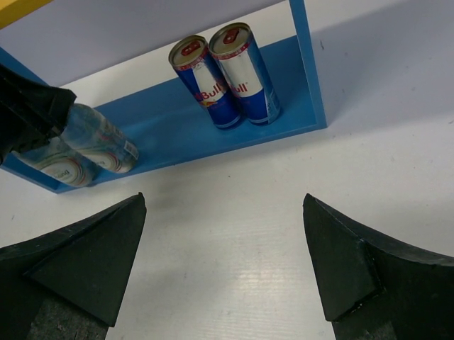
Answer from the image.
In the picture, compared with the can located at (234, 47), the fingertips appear lower.
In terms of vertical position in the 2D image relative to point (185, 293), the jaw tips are further up.
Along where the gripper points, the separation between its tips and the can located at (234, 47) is 208 millimeters.
